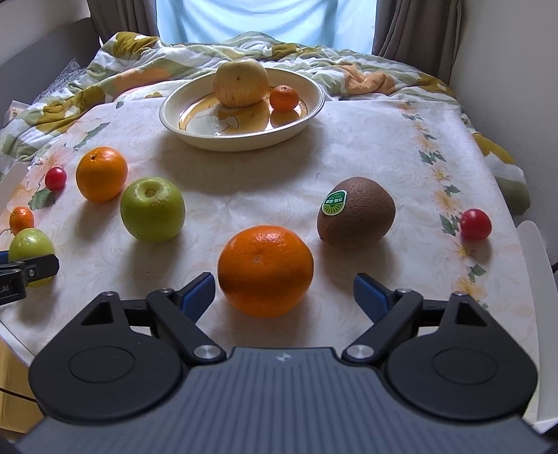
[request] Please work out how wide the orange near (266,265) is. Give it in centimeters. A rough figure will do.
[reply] About 5 cm
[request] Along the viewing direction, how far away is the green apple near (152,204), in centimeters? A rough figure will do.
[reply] About 16 cm
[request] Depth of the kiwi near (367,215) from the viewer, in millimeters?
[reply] About 162 mm
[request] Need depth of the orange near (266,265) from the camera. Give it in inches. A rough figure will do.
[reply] About 5 in
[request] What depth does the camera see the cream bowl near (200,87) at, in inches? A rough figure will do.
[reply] About 12 in
